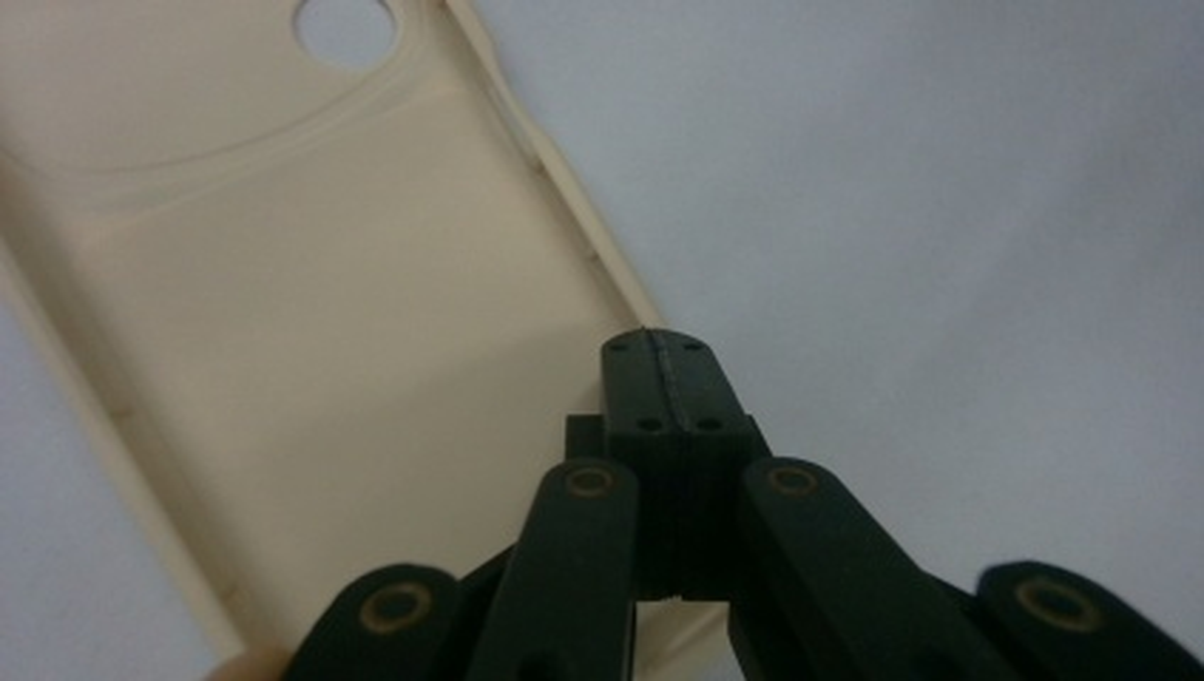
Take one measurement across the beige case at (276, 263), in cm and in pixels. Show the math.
True span ≈ 8.8 cm
Endpoints: (70, 388), (525, 113)
Span in the image = √((525 − 70)² + (388 − 113)²) = 532 px
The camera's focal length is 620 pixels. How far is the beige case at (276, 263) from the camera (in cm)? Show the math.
Distance = focal length × true span / span in the image = 620 × 8.8 / 532 = 10.3 cm
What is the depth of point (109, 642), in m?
0.090
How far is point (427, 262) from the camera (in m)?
0.111
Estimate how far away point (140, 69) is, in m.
0.105
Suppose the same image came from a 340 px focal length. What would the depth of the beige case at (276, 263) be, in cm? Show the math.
Distance = focal length × true span / span in the image = 340 × 8.8 / 532 = 5.6 cm
